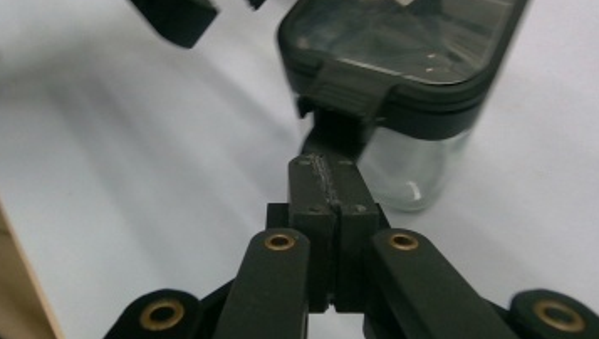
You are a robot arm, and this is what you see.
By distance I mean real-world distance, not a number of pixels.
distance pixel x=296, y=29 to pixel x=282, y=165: 0.09 m
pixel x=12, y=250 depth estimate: 0.23 m
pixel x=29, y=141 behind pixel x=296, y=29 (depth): 0.12 m
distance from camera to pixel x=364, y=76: 0.11 m
